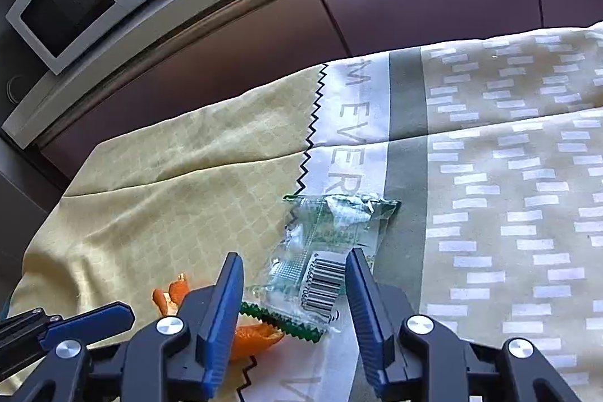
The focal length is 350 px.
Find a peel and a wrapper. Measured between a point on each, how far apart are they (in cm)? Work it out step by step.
Peel: at (253, 339), depth ~ 13.4 cm
Wrapper: at (323, 254), depth ~ 13.2 cm
Offset across the image ~ 4.7 cm
Depth offset = 13.4 - 13.2 = 0.2 cm
Straight-line distance = sqrt(offset across the image**2 + depth offset**2) = sqrt(4.7**2 + 0.2**2) = 4.7 cm
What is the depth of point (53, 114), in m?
0.582
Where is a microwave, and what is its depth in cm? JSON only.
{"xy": [76, 1], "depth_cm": 59.4}
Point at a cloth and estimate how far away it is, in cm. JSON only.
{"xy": [570, 210], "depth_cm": 11.1}
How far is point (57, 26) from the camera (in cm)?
64.1
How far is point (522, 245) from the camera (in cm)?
11.5
